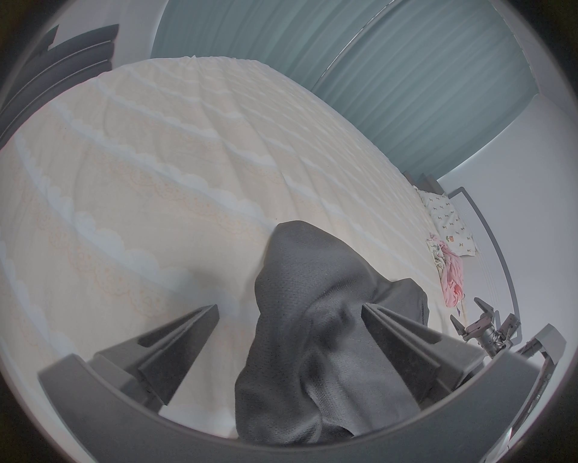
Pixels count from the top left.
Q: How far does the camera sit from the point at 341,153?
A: It's about 367 millimeters away.
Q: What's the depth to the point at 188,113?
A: It's about 155 millimeters away.
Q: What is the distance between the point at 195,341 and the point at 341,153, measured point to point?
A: About 440 millimeters.
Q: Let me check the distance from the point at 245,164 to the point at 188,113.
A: Straight line: 123 millimeters.
